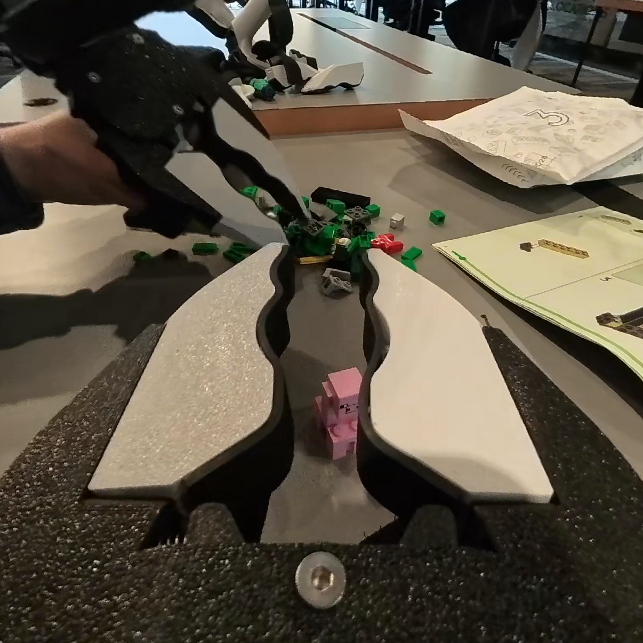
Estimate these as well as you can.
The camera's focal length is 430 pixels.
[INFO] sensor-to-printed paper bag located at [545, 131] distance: 15 inches
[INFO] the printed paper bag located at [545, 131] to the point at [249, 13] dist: 15 inches
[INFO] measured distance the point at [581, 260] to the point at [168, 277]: 11 inches
